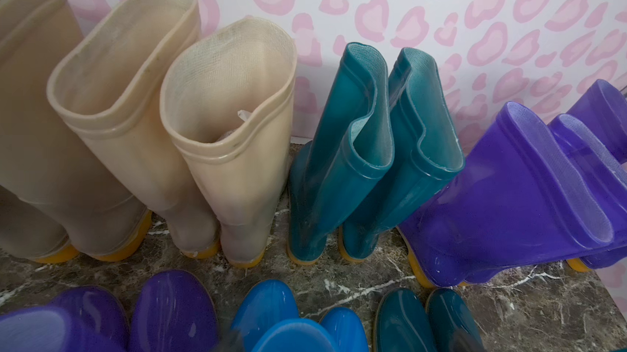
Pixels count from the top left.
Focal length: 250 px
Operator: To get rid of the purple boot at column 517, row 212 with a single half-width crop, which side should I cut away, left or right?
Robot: right
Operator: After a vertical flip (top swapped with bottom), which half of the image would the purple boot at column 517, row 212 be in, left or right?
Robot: right
